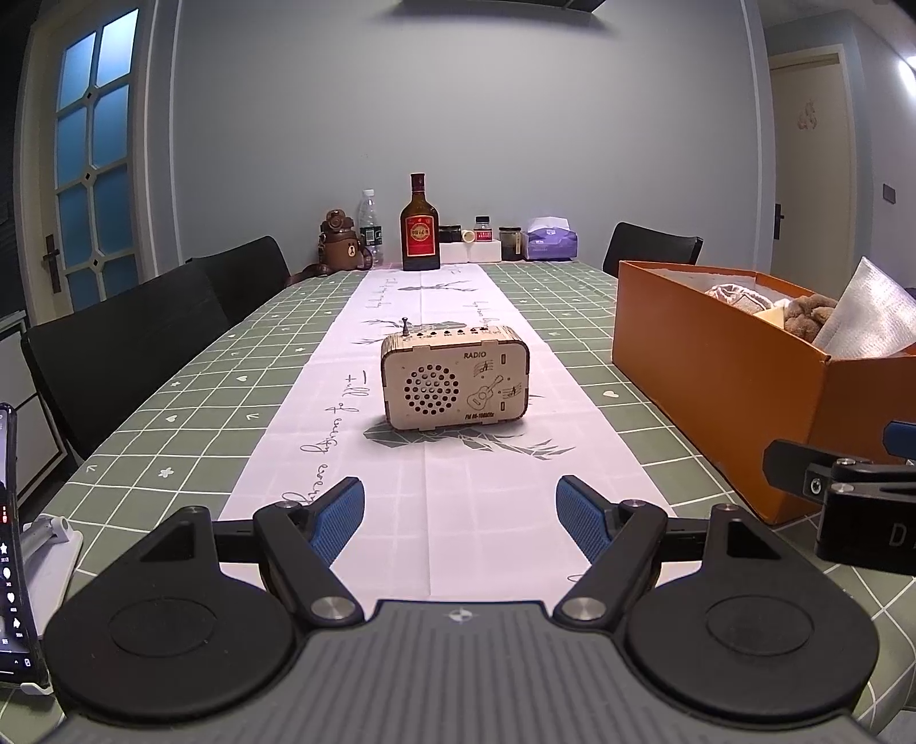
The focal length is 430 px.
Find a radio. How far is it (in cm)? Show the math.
Position in the image: (455, 378)
Edges: (380, 374), (529, 374)
Span in pixels = 529 - 380 = 149 px
Real span ~ 11.6 cm
Depth = focal length * real span / span in pixels = 430 * 11.6 / 149 = 33.5 cm
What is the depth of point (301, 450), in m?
0.33
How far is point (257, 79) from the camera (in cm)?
94.3
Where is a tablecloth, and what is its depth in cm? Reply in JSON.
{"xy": [189, 395], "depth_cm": 42.3}
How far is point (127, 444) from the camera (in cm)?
32.3
